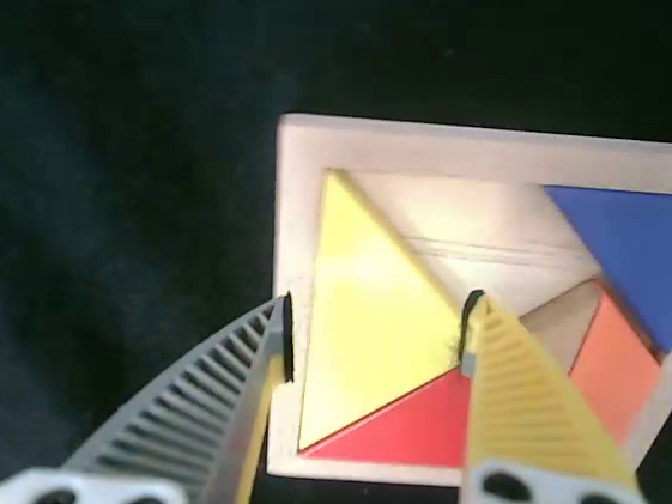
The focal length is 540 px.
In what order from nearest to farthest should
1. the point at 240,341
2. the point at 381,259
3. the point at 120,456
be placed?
the point at 120,456 < the point at 240,341 < the point at 381,259

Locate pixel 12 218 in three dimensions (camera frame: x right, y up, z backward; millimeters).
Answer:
(-89, 9, -149)

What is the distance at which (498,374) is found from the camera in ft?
0.337

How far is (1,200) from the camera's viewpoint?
0.146 meters

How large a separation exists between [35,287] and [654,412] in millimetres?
193

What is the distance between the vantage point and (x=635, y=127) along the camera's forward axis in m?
0.133

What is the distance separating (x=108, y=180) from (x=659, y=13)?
0.456 feet

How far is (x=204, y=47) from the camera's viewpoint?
0.126m

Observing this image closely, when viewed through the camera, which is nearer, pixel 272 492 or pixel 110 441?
pixel 110 441

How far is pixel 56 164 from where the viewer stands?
0.141m

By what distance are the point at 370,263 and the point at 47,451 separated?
0.137 m

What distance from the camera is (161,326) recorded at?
0.166 m

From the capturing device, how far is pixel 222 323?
6.49 inches

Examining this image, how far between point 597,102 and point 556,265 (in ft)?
0.143

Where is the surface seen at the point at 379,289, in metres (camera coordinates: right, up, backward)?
(0.012, -0.010, -0.151)

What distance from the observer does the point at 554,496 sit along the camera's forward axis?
0.240 feet

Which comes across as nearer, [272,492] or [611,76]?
[611,76]

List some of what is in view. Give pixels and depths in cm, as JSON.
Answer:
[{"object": "tray wall", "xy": [489, 141], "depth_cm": 13.0}, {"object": "yellow triangle", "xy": [364, 298], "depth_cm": 15.3}]
